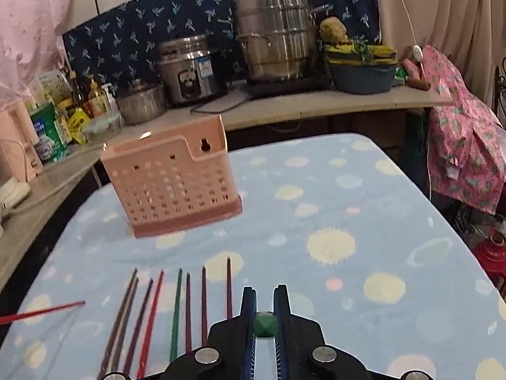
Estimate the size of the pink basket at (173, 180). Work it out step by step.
Actual size ≈ 16.0 cm
Edges: (159, 130), (183, 229)
Size in pixels = sqrt((183 - 159)^2 + (229 - 130)^2) = 102 px
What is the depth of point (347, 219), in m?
0.408
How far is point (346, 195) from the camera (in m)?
0.457
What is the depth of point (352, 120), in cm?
89.2
